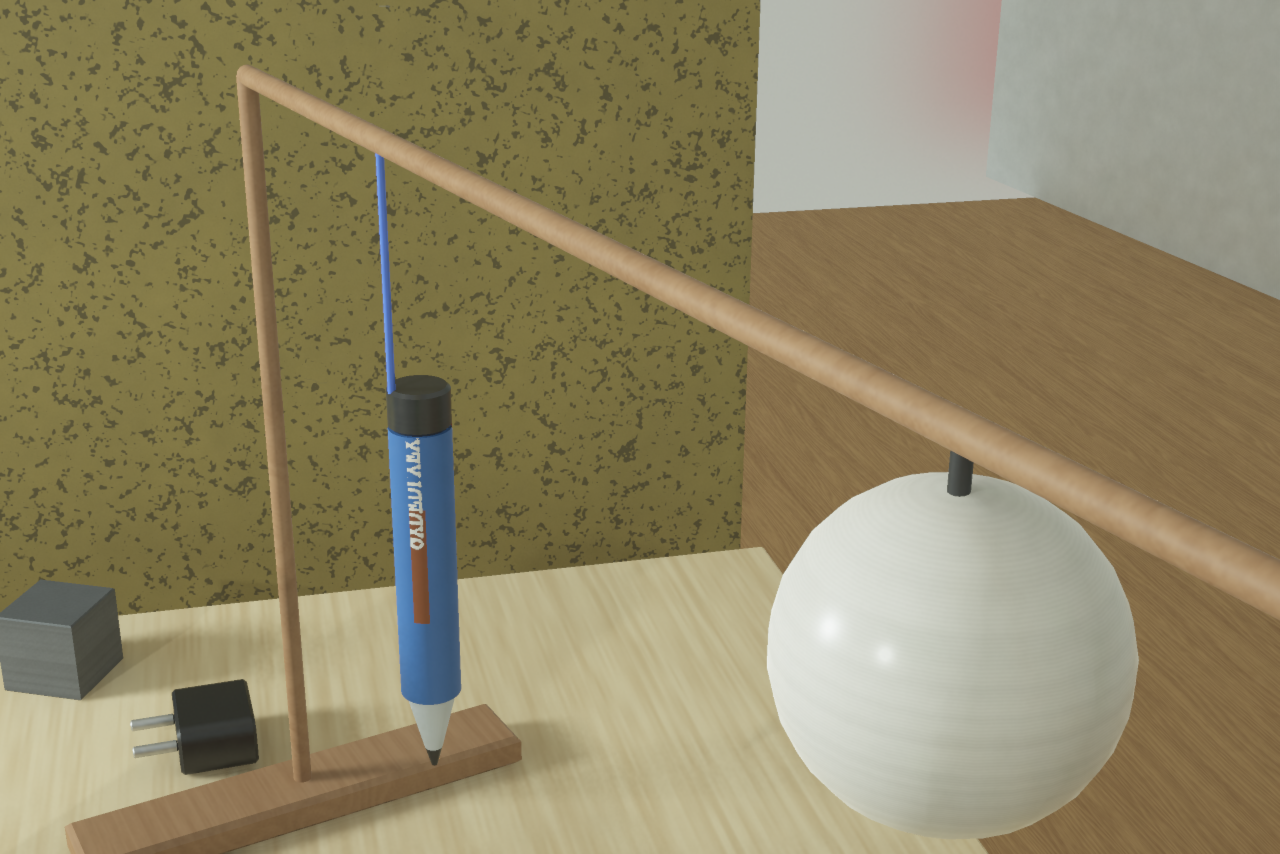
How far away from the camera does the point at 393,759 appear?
59.7 centimetres

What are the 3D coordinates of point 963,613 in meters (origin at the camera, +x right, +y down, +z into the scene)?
(0.044, 0.025, 0.222)

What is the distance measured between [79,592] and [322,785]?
6.16 inches

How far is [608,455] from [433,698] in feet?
1.217

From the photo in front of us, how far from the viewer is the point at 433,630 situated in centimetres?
45.5

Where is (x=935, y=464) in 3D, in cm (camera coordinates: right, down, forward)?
(59.2, 7.5, 327.2)

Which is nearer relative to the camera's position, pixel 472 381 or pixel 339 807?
pixel 339 807

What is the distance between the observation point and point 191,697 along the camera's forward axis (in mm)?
619

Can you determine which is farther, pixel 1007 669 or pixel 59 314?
pixel 59 314

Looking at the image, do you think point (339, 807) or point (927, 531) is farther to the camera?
point (339, 807)

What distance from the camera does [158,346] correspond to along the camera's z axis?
0.748 m

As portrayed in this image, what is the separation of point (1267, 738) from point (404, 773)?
80.70 inches

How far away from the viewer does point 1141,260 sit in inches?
183.16

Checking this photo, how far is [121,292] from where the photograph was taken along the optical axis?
0.735m

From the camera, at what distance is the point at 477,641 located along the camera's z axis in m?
0.702

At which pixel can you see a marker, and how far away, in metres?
(425, 551), 0.446 metres

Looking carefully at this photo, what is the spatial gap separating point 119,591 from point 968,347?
3328mm

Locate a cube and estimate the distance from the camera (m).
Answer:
[59,639], 0.644 m

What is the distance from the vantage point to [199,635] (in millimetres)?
704
